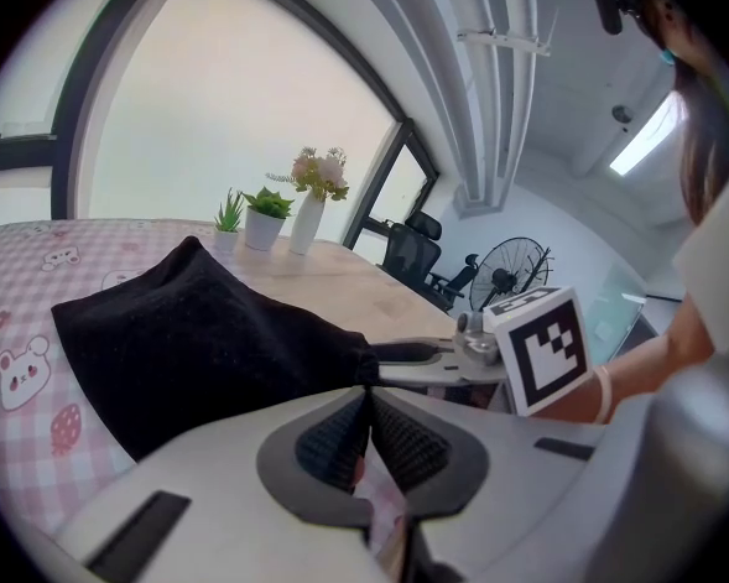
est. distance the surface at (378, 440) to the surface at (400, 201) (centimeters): 204
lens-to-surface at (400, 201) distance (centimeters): 182
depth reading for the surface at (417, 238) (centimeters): 154
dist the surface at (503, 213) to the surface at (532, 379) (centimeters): 325
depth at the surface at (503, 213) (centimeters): 233
